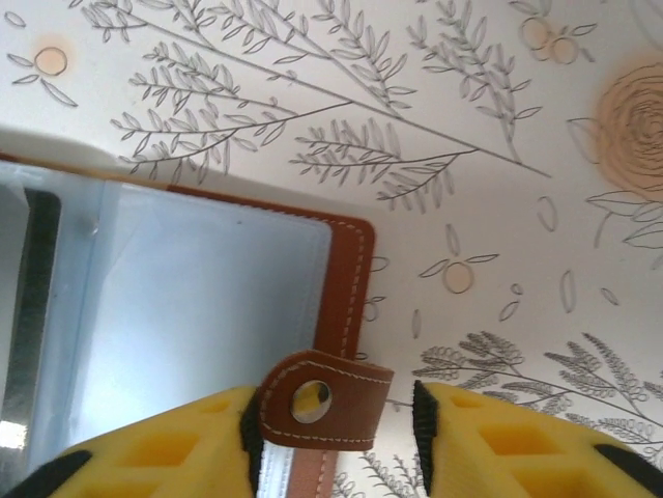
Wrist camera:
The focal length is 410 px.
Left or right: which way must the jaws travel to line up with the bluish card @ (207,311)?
Left.

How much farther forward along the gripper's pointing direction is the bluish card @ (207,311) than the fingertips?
21 millimetres.

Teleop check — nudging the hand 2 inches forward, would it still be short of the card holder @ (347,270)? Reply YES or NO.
NO.

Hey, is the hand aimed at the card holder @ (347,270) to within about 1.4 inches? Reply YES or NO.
YES.

